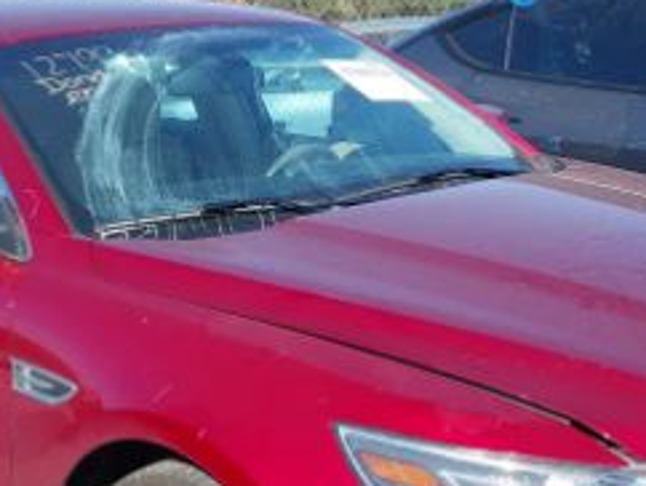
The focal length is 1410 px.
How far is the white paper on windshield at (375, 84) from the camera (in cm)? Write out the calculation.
Endpoints: (326, 68), (426, 95)
True size ≈ 30.2 cm
Apparent size = sqrt((426 - 326)^2 + (95 - 68)^2) = 104 px
Distance = focal length * true size / apparent size = 1410 * 30.2 / 104 = 409.4 cm
